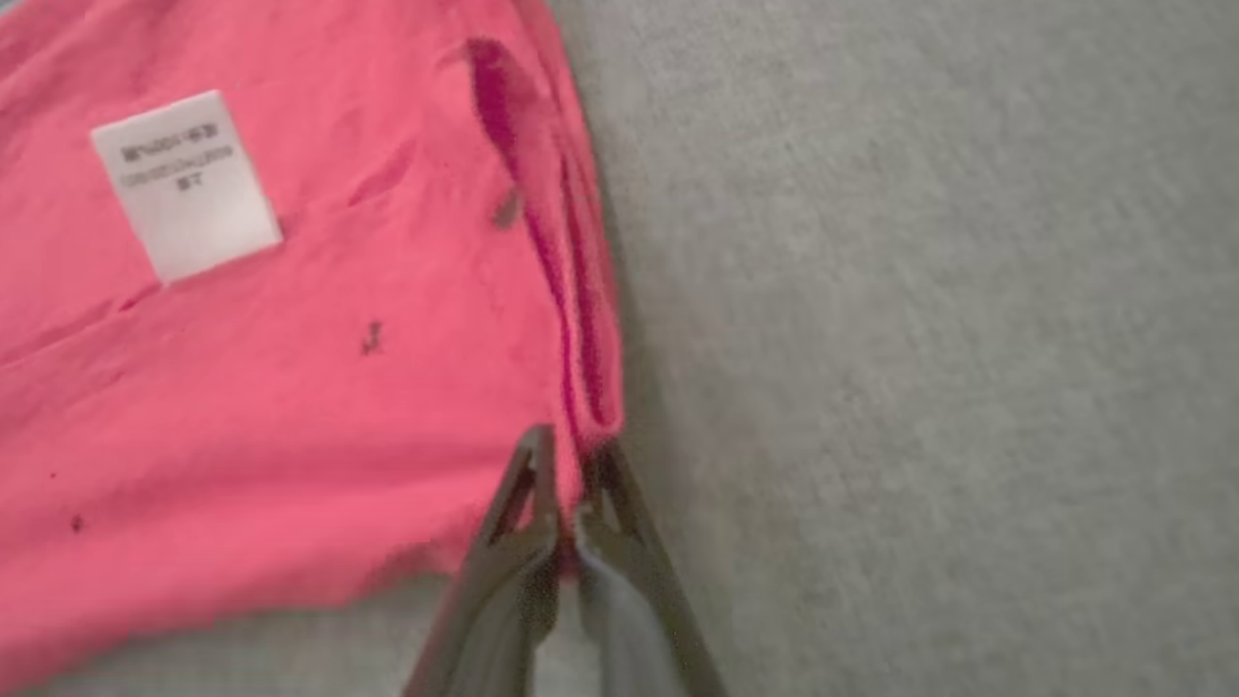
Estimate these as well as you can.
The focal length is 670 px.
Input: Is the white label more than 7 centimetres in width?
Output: No.
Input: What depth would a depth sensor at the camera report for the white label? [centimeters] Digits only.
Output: 14
